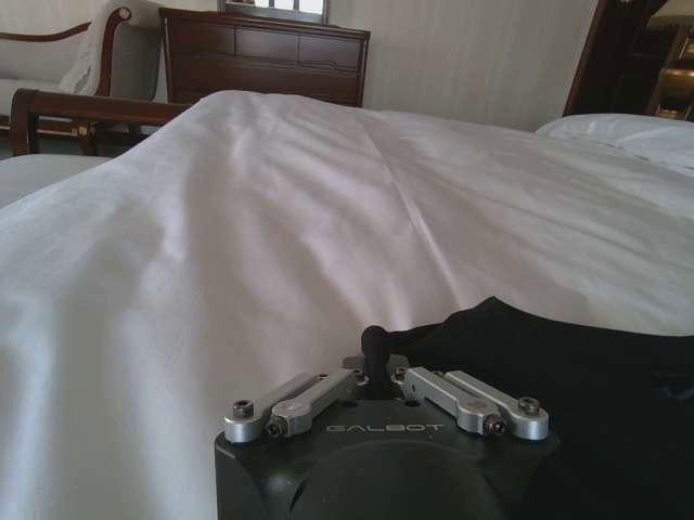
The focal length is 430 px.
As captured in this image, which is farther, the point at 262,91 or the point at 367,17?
the point at 367,17

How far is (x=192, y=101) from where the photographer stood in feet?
8.32

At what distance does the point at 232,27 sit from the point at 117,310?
260.5cm

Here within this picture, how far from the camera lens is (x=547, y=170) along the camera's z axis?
68.9 centimetres

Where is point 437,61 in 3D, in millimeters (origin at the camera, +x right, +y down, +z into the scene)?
(615, -1438, 2985)

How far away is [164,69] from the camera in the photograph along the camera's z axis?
2.63 metres

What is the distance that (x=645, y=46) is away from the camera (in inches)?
111.68

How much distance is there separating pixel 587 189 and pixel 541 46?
116.35 inches

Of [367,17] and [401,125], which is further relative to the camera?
[367,17]

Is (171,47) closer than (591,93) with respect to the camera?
Yes

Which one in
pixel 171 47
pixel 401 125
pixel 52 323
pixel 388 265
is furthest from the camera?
pixel 171 47

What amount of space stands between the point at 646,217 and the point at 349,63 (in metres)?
2.33

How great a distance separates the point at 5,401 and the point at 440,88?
10.765 feet

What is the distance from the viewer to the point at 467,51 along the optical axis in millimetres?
2967

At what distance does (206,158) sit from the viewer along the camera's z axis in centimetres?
54.2

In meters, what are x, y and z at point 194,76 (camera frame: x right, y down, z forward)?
(-0.905, -1.106, 2.474)

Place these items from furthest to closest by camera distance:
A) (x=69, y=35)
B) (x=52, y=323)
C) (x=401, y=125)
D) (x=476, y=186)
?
(x=69, y=35)
(x=401, y=125)
(x=476, y=186)
(x=52, y=323)

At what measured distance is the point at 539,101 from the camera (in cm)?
314.8

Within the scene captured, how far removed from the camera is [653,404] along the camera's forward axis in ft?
0.70

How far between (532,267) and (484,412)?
0.25m

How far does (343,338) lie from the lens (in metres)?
0.24

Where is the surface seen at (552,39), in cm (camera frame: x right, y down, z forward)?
(142.0, -158.9, 297.3)
